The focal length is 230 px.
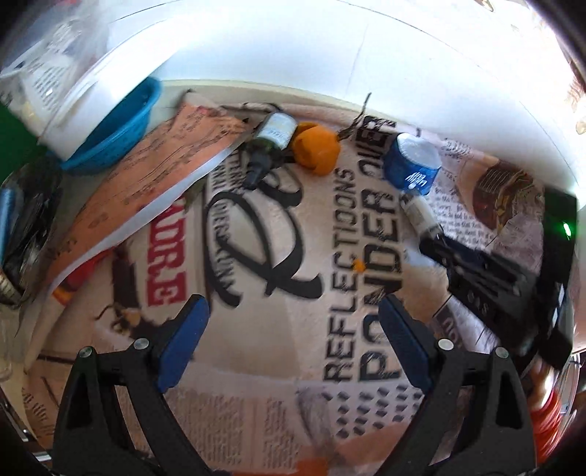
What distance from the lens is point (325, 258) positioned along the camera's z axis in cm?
20.5

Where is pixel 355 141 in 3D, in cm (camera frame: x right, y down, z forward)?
(8.5, -13.1, 28.3)

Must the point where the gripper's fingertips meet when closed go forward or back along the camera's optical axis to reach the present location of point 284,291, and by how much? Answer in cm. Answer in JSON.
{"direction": "forward", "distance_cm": 5.7}

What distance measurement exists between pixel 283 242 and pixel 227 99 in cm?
21.0

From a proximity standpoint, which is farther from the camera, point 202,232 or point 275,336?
point 202,232

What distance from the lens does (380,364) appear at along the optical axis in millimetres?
164

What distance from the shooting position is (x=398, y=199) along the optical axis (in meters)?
0.248

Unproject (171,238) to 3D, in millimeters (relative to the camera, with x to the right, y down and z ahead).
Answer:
(-117, 2, 194)

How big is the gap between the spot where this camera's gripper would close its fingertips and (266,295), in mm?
60

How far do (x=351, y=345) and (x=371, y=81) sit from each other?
298 mm

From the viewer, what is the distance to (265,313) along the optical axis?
0.177 meters

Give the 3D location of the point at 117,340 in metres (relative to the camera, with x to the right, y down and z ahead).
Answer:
(-0.158, 0.094, 0.141)

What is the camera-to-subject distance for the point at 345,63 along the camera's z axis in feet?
0.694

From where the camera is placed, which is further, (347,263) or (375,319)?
(347,263)

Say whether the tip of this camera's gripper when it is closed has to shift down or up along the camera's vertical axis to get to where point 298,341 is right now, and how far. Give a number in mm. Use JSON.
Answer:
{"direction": "down", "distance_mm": 50}

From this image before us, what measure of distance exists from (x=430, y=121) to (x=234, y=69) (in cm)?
27.8

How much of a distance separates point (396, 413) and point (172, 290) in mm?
225

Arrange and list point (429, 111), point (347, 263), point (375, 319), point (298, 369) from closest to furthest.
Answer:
point (298, 369), point (375, 319), point (347, 263), point (429, 111)

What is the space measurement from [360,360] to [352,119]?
0.882ft

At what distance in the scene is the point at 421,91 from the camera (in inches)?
8.39

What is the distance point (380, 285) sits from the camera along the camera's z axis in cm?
19.8

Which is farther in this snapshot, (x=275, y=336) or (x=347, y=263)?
(x=347, y=263)

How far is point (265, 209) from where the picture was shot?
0.220 meters

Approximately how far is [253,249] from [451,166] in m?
0.273

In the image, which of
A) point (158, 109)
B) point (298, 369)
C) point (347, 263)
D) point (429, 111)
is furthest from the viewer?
point (158, 109)

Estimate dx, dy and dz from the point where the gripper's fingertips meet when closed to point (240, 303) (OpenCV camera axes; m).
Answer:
(-0.043, 0.021, 0.047)

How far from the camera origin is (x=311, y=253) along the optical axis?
205mm
